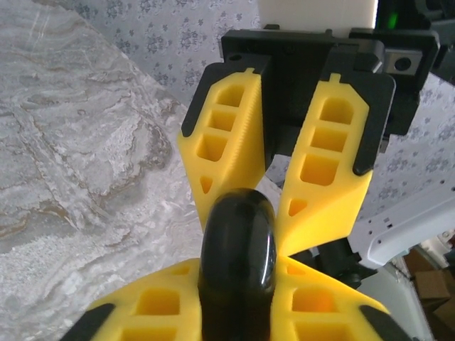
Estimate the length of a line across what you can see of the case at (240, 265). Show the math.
Real size ≈ 1.9 cm
Endpoints: (200, 263), (275, 267)
Apparent size = √((275 - 200)² + (267 - 263)²) = 75 px
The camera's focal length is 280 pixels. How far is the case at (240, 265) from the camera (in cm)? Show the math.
Distance = focal length · real size / apparent size = 280 · 1.9 / 75 = 7.1 cm
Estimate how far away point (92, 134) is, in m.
0.418
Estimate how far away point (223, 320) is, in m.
0.067
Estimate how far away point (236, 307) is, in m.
0.065
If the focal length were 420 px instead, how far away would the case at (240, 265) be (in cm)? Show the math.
Distance = focal length · real size / apparent size = 420 · 1.9 / 75 = 10.6 cm
